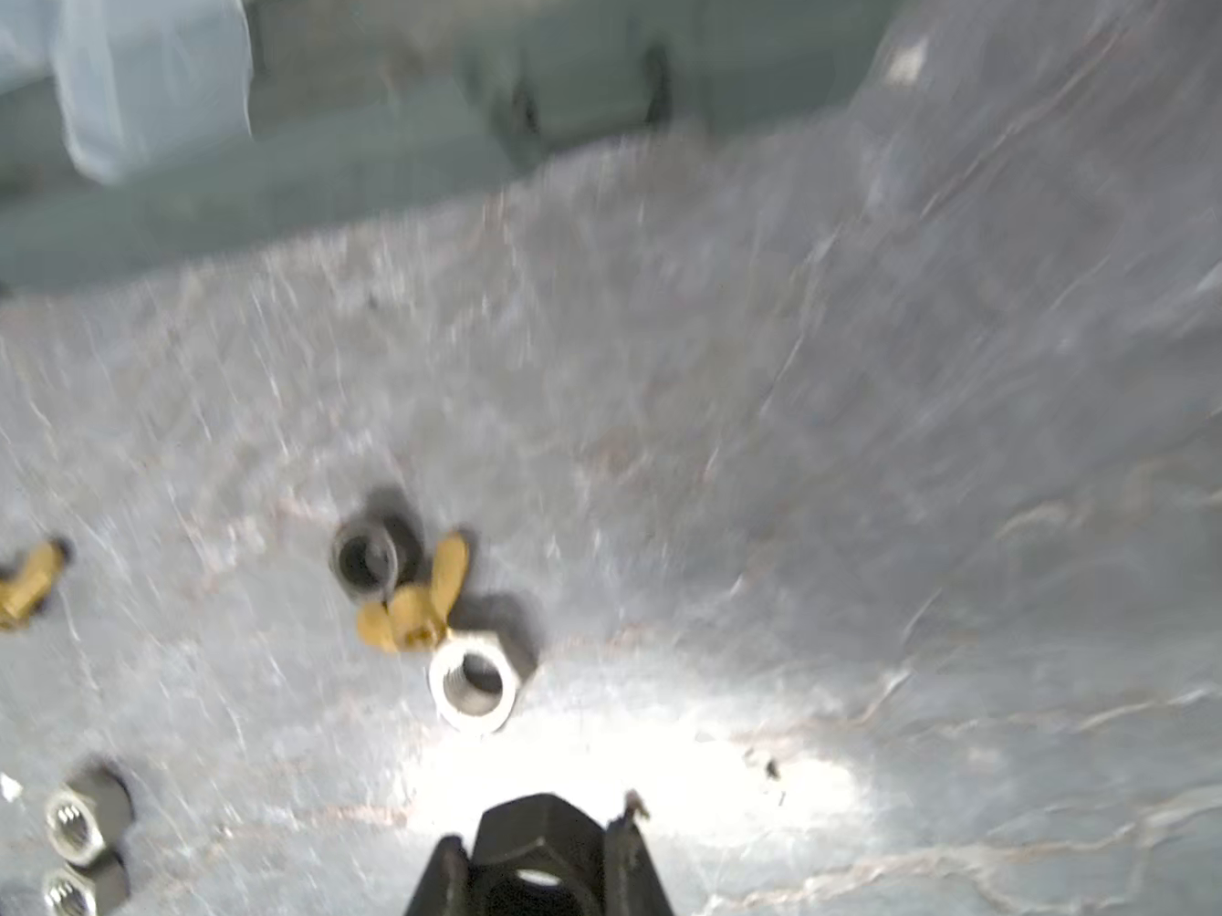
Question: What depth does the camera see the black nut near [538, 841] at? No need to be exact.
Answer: Its depth is about 9 centimetres.

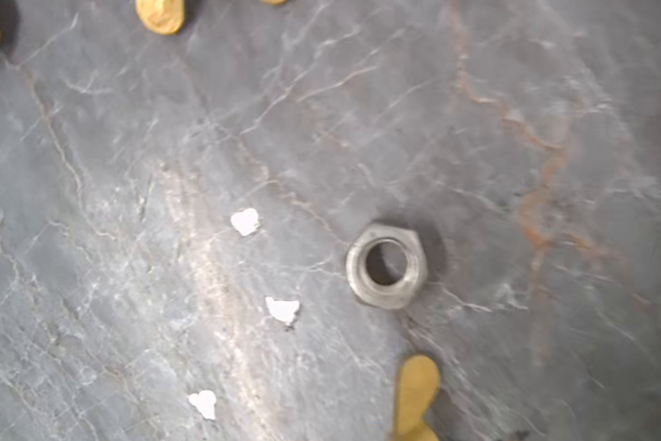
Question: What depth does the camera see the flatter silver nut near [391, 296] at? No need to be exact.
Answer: Its depth is about 13 centimetres.

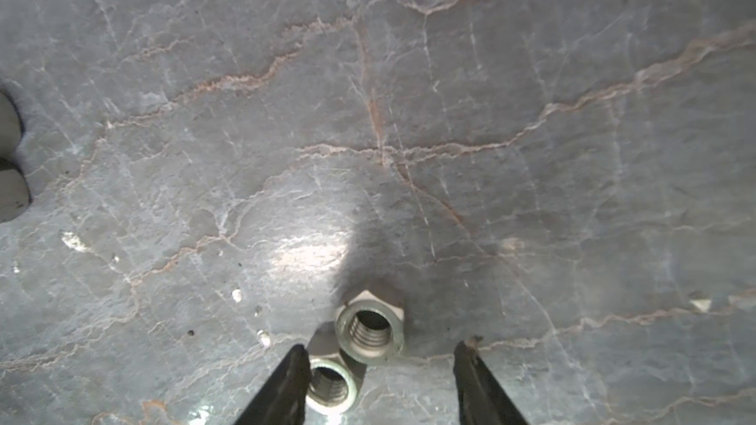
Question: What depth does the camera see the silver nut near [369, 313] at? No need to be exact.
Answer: Its depth is about 11 centimetres.

